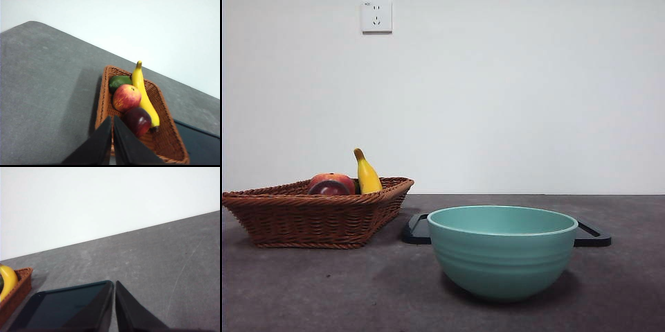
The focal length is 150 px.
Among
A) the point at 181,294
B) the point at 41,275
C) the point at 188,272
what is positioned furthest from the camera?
the point at 41,275

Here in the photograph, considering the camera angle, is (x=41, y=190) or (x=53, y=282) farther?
(x=41, y=190)

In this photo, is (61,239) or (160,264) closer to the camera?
(160,264)

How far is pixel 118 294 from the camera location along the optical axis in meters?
0.098

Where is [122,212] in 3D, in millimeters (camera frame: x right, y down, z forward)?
(45, -165, 707)

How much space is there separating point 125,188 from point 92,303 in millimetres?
645

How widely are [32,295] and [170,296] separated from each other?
0.408 meters

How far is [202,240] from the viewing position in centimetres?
51.1

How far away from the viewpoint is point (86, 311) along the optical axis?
79mm

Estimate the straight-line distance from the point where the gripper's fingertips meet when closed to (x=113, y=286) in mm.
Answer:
314

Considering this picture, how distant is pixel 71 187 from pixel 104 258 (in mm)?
349

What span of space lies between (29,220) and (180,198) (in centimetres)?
70.5

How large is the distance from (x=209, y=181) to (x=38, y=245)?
845 millimetres

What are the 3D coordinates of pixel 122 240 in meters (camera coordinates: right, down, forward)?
(0.043, -0.038, 0.681)

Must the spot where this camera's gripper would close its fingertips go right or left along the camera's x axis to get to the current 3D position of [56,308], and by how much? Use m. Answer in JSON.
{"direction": "left", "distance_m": 0.150}

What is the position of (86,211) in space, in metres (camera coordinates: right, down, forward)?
(-0.122, -0.174, 0.718)

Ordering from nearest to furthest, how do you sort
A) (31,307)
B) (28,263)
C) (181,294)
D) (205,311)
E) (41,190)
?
1. (205,311)
2. (181,294)
3. (31,307)
4. (41,190)
5. (28,263)

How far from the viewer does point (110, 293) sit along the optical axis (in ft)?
0.332

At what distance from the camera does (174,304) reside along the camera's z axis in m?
0.328

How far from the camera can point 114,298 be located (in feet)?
1.294

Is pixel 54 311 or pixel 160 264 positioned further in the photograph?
pixel 160 264

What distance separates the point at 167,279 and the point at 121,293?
1.099 ft

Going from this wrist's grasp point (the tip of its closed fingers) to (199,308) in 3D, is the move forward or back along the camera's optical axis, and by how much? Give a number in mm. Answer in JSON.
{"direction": "forward", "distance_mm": 183}

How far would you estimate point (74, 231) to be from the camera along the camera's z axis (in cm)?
76.8

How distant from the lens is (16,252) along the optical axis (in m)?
0.852

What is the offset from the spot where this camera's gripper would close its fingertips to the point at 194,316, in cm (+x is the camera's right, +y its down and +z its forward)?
(15.3, 9.9, 17.1)

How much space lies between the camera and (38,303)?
459 millimetres
